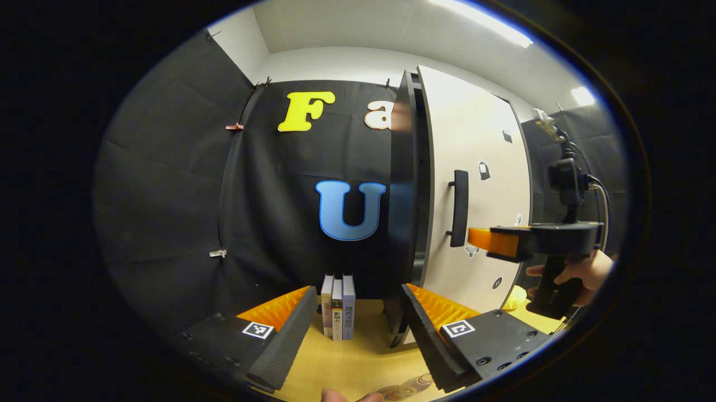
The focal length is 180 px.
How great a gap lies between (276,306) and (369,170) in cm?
78.7

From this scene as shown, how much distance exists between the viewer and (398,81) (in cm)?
91.5

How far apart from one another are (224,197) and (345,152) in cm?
65.9

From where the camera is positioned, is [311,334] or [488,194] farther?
[311,334]

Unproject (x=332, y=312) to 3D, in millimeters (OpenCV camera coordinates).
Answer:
(-70, 351, 416)

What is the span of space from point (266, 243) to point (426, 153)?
0.811 m

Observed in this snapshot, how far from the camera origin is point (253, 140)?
759mm

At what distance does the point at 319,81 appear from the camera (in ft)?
2.800

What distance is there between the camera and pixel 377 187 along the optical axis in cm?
80.9

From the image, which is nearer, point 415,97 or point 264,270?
point 415,97

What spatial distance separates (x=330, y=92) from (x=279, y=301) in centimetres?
112.5

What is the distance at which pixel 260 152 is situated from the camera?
2.523 ft

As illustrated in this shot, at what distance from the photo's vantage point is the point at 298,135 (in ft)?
2.658

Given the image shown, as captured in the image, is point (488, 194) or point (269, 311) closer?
point (269, 311)

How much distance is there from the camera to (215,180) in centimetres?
64.0

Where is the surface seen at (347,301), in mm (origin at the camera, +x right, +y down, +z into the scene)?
(-26, 311, 428)

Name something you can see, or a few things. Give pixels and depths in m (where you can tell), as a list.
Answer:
- table [358,357]
- tall cabinet [403,184]
- handle [460,207]: 0.256 m

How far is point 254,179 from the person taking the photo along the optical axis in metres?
0.762
